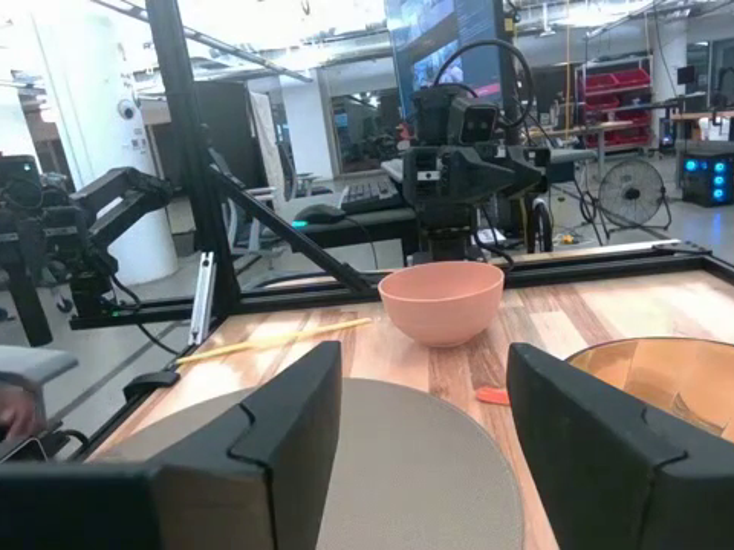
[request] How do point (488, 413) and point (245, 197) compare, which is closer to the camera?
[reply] Point (488, 413)
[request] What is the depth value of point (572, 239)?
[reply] ~3300 mm
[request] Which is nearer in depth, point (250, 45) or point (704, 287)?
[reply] Point (704, 287)
